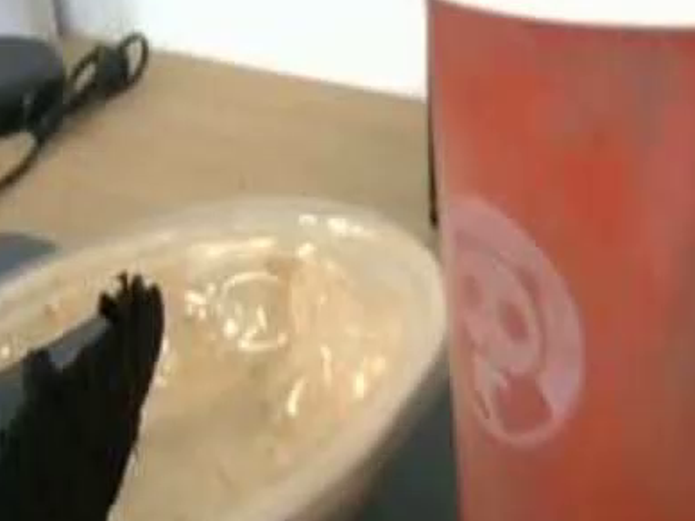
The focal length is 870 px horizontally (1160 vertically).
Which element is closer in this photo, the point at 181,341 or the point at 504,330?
the point at 504,330

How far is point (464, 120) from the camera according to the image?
0.155 m

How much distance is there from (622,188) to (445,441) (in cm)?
22.2

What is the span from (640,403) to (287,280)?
201 millimetres

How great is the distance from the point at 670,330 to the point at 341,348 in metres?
0.184

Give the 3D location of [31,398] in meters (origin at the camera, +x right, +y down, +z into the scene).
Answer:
(-0.033, 0.011, 0.096)

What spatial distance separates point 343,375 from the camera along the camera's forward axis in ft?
1.032

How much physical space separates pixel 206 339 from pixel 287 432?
0.135ft

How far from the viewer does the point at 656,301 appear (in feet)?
0.469

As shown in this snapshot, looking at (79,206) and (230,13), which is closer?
(79,206)

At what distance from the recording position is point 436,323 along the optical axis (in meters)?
0.280

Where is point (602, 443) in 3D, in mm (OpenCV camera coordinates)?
(47, 25, 155)

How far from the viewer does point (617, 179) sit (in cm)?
13.7

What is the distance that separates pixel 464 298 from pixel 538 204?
0.028 meters

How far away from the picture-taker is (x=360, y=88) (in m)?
0.690

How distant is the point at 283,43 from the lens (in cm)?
74.8

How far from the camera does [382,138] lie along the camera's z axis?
0.613m

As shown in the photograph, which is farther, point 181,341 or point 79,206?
point 79,206

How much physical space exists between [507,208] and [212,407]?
205 mm

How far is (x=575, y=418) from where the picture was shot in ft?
0.510

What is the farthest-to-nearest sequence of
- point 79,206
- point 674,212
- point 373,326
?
point 79,206
point 373,326
point 674,212

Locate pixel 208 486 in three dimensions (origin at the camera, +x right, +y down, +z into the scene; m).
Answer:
(-0.048, 0.060, 0.308)

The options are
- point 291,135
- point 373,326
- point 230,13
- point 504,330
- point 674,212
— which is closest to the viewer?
point 674,212
